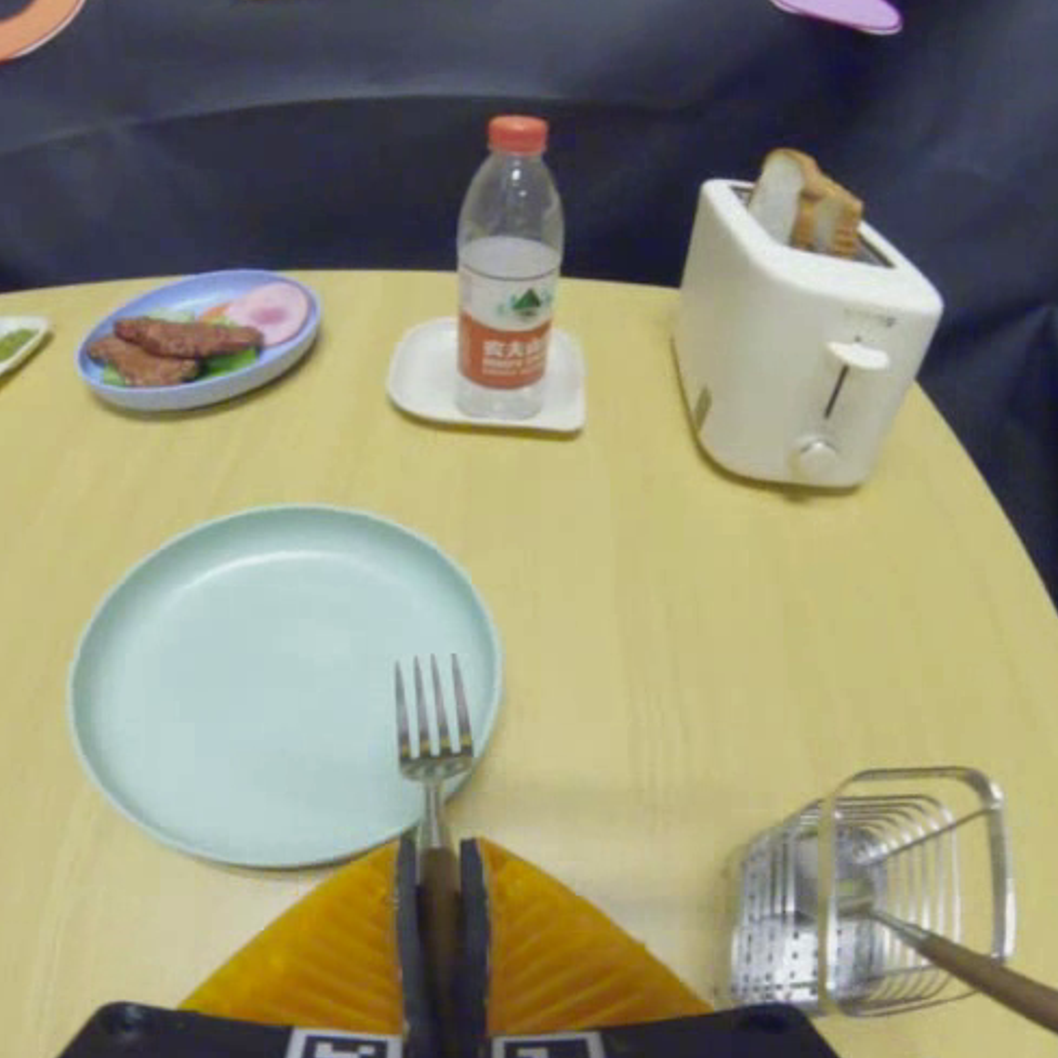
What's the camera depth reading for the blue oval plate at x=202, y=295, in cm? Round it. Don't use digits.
fifty-eight centimetres
